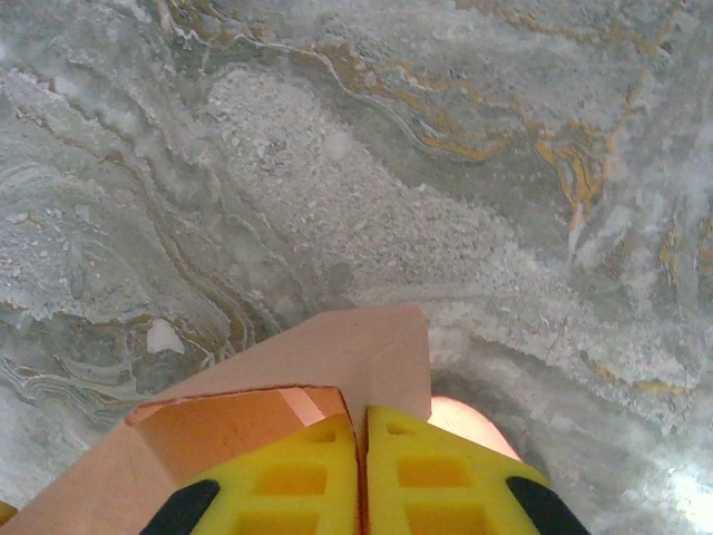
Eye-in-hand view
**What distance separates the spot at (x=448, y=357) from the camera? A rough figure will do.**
Maybe 7 inches.

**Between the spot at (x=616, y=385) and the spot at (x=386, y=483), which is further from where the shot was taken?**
Probably the spot at (x=616, y=385).

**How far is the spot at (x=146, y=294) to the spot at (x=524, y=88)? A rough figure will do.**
Approximately 8 inches.

